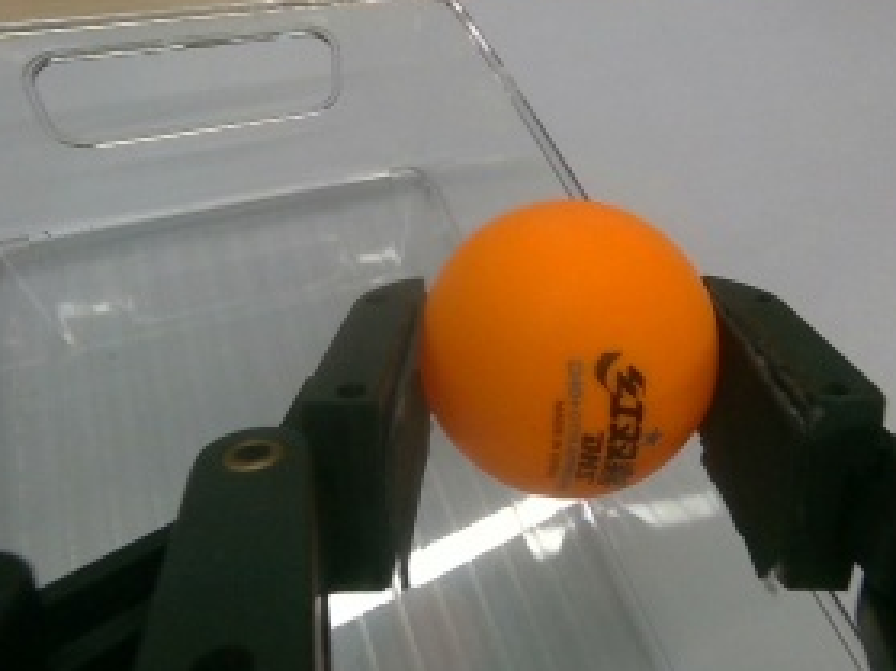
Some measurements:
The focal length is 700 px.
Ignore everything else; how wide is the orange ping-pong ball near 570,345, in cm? 3.4 cm
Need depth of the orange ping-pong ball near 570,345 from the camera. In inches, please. 2.8 in
